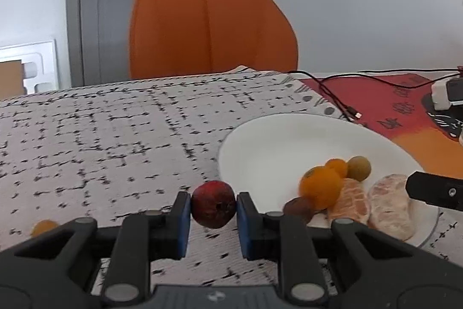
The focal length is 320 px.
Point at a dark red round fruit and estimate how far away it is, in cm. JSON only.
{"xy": [213, 204], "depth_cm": 13.5}
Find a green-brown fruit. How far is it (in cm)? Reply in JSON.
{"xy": [359, 168], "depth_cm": 28.8}
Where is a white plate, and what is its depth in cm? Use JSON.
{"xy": [283, 138], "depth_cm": 32.8}
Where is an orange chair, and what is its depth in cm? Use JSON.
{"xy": [210, 27], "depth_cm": 80.1}
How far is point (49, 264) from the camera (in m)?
0.064
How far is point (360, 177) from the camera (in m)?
0.288
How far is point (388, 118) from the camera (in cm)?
47.1
